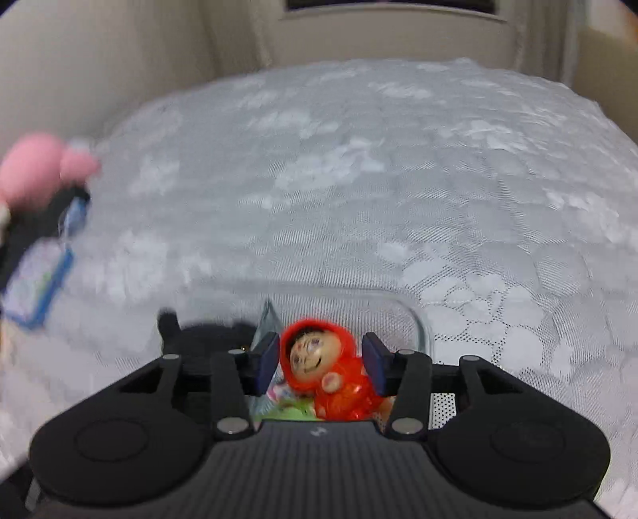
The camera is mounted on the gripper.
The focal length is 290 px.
How far is pixel (153, 100) located from the red-hooded plastic doll at (339, 379)? No need to be exact. Don't use digits.
Answer:
one thousand five hundred fifty-one millimetres
What's the distance to pixel (556, 263) from the camera position? No need to be exact. Don't use digits.
Answer:
two hundred thirty-four millimetres
How much more depth does pixel (153, 100) have than the red-hooded plastic doll at (339, 379)? No need to be exact. Don't use digits.
Answer:
nine hundred sixty-nine millimetres
At what distance from the camera does pixel (138, 130) appear? No need to be exact. Don't use digits.
Answer:
seven hundred sixty-eight millimetres
Which one is closer to the lens, pixel (377, 104) or pixel (100, 272), in this image?
Answer:
pixel (100, 272)
Any idea how far pixel (138, 130) is from pixel (140, 280)? No need to be exact. Don't use digits.
Answer:
seven hundred sixty-three millimetres
Work out how far pixel (157, 123) is from the camera's viewpoint. No need to be exact. Don't use digits.
Answer:
seven hundred fifty-three millimetres
